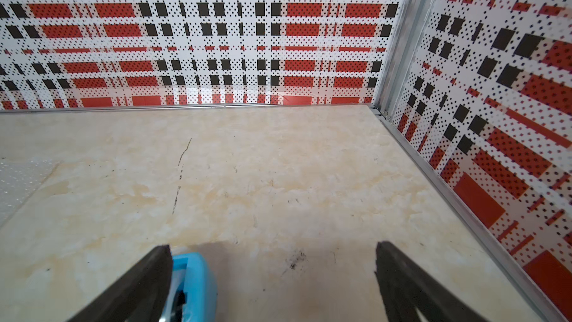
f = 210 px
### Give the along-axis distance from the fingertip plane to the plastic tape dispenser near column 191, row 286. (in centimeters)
The plastic tape dispenser near column 191, row 286 is 3.5 centimeters ahead.

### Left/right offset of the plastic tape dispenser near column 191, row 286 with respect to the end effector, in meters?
My estimate is 0.059 meters to the left.

